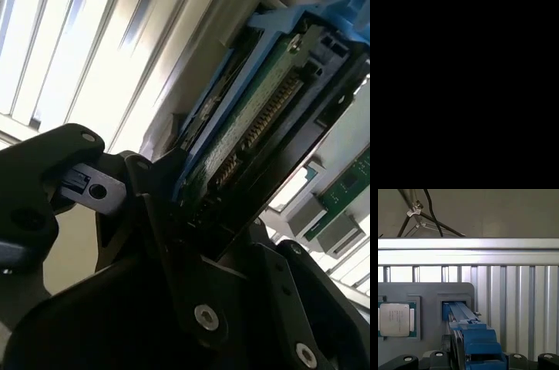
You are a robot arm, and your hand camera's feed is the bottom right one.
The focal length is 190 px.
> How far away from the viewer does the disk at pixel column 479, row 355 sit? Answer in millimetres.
Approximately 112 millimetres.
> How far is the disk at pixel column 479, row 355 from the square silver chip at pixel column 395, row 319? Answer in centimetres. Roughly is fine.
Straight line: 16 centimetres.
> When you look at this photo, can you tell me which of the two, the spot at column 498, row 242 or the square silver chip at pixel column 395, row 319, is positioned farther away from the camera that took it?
The spot at column 498, row 242 is more distant.
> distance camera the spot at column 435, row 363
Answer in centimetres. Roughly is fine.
About 10 centimetres.
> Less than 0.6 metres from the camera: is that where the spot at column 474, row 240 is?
Yes.
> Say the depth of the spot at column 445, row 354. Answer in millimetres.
Close to 114 millimetres.
